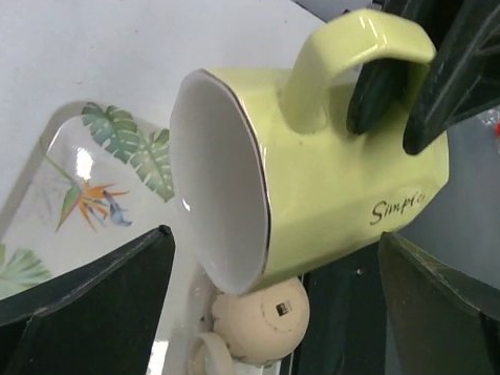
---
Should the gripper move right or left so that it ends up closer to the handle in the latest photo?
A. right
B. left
A
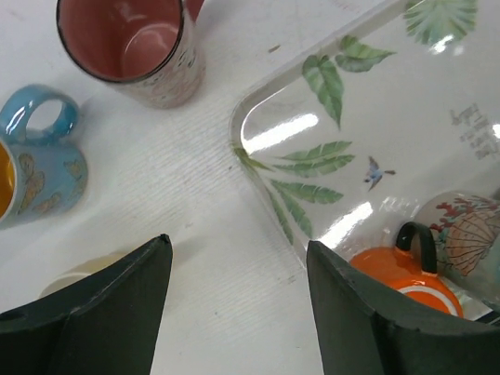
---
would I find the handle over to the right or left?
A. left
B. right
A
